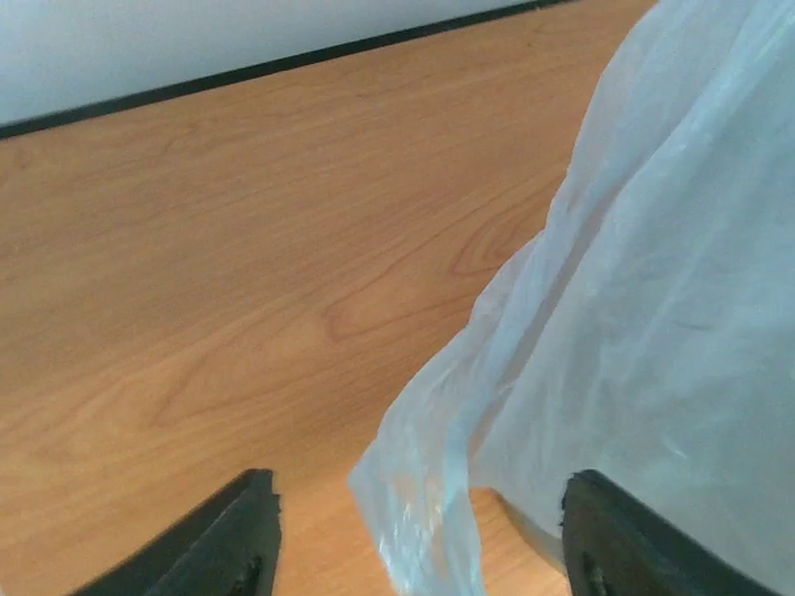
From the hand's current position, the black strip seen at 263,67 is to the left.
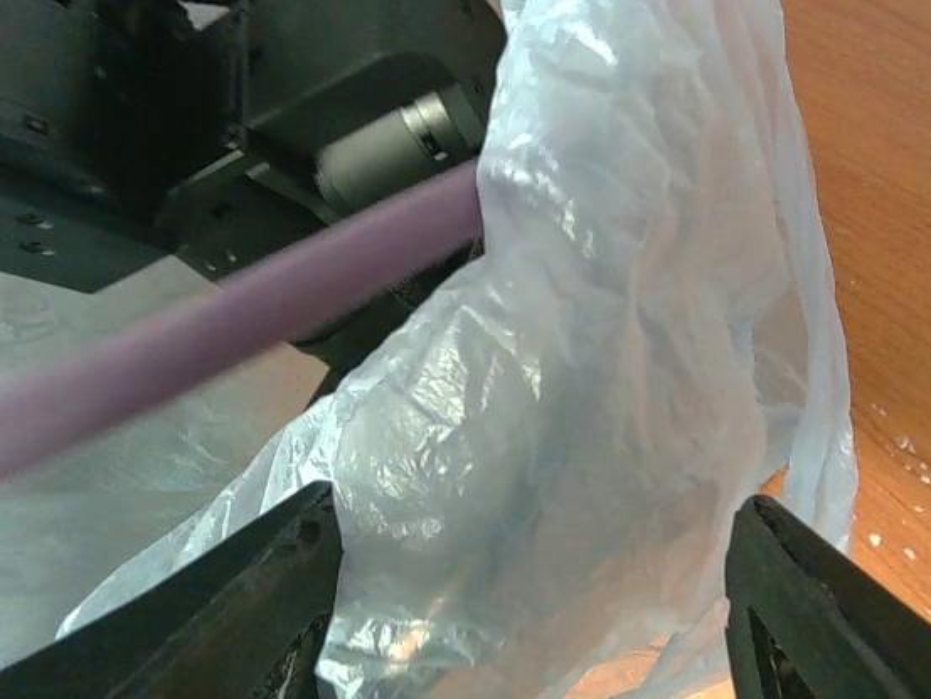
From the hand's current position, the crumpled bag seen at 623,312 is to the right.
